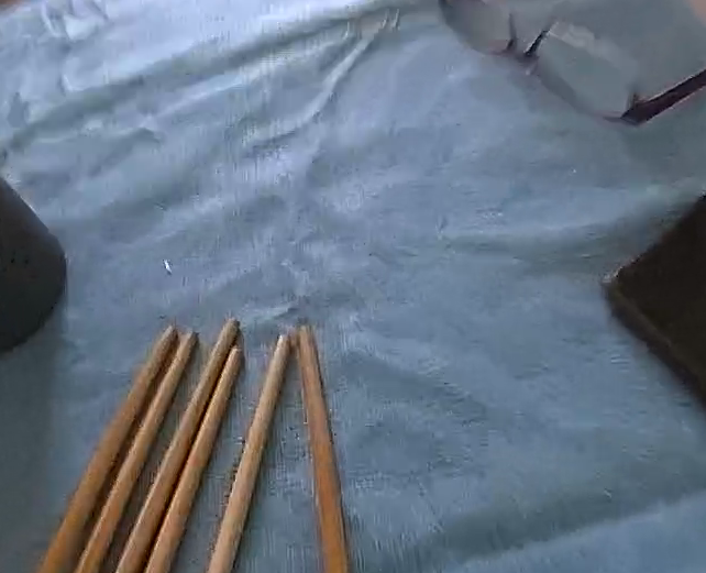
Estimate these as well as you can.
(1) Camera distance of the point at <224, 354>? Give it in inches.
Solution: It's 9.9 inches away.
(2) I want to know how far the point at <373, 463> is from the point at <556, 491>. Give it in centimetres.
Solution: roughly 6.2 centimetres
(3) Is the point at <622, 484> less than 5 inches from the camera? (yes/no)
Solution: No
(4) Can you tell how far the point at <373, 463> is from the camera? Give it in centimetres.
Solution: Maybe 21.9 centimetres.
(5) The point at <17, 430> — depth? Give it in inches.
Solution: Maybe 9.9 inches.
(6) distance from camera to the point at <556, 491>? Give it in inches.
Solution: Depth: 8.0 inches.
